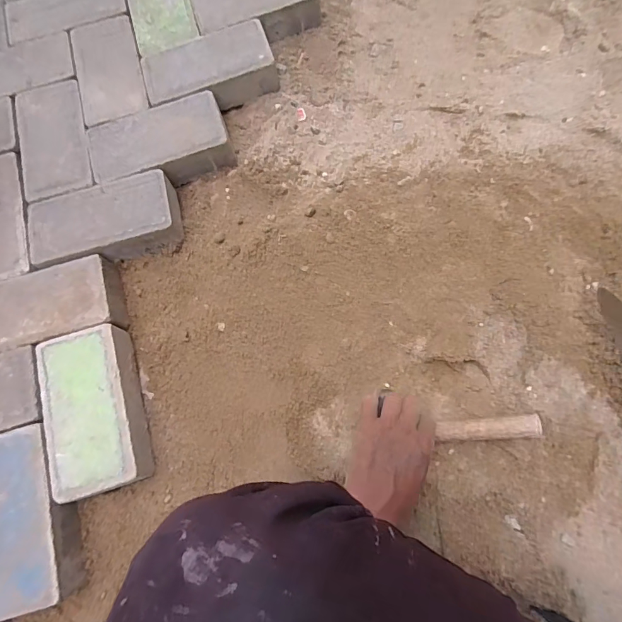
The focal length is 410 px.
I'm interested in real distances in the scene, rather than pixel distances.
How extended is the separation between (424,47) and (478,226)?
0.358 meters

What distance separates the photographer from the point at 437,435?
51.4 cm

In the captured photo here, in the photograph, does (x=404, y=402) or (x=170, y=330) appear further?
(x=170, y=330)

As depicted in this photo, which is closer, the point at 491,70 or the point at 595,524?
the point at 595,524

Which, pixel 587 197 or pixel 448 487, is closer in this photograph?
pixel 448 487

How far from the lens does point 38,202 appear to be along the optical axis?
60.1 centimetres

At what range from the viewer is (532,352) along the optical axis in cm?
55.3

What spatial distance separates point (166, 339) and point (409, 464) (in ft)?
1.249

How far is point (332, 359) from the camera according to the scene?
0.572 meters

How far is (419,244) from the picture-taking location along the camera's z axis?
23.59 inches

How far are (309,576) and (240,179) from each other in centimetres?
60.4

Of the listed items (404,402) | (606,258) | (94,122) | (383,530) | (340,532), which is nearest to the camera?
(340,532)

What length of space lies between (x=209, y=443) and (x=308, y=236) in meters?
0.329

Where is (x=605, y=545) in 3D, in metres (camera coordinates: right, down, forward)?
(0.367, 0.292, 0.508)

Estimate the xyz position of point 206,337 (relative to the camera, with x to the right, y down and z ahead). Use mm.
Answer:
(-153, 39, 599)

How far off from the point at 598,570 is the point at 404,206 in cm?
53.7

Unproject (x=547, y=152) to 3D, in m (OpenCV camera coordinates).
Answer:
(0.370, -0.247, 0.638)

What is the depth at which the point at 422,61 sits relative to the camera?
708 mm

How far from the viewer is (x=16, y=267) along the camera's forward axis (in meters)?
0.586

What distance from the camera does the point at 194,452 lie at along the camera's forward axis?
555 millimetres

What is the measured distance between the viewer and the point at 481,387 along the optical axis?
1.822ft

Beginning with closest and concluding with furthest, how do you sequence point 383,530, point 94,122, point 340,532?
point 340,532 < point 383,530 < point 94,122
